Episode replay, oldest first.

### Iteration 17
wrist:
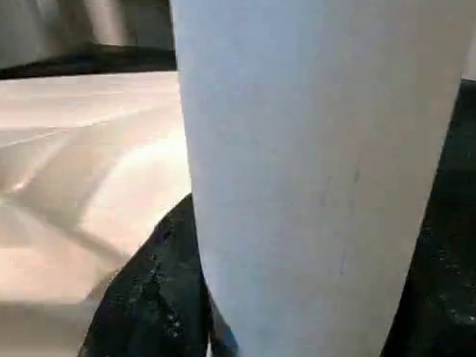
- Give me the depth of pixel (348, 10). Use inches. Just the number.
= 1.7
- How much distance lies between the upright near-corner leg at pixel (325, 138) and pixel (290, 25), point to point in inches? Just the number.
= 0.6
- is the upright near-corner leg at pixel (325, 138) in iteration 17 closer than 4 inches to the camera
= Yes
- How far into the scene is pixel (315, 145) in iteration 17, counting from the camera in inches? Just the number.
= 2.0

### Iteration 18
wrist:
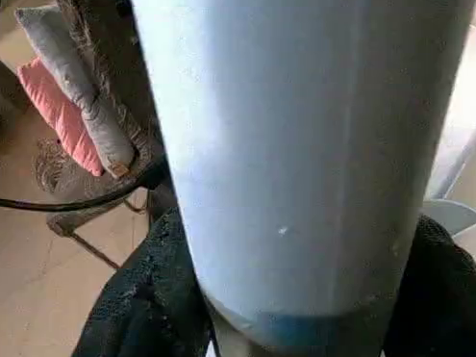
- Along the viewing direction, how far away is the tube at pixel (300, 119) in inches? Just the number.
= 1.9
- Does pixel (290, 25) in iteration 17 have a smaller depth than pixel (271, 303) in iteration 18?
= Yes

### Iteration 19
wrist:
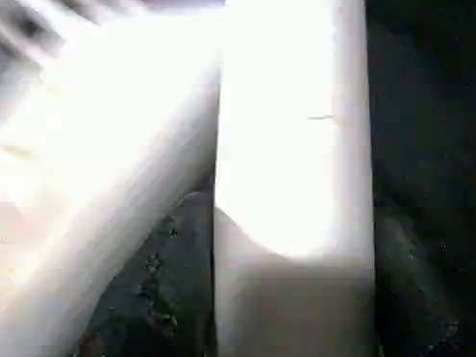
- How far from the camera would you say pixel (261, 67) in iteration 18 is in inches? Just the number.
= 1.8
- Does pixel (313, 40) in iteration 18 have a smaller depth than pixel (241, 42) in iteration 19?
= Yes
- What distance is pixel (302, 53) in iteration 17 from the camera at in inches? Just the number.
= 1.8
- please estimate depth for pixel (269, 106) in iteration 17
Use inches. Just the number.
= 2.0
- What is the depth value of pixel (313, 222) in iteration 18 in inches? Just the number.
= 2.2
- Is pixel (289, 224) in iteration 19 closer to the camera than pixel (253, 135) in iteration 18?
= No
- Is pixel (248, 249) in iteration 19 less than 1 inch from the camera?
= No
